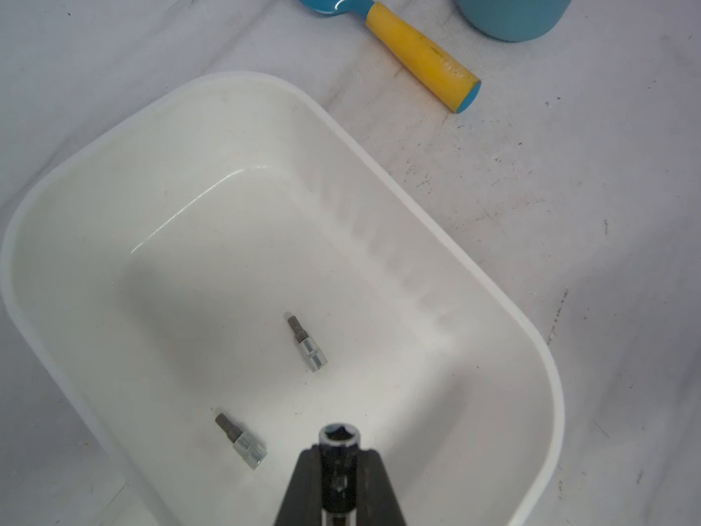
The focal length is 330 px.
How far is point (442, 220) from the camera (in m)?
0.239
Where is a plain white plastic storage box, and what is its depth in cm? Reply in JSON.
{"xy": [223, 217], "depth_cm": 21.8}
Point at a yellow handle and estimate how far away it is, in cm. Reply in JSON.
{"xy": [434, 66], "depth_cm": 24.5}
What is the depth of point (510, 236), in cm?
24.1
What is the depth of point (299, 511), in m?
0.070
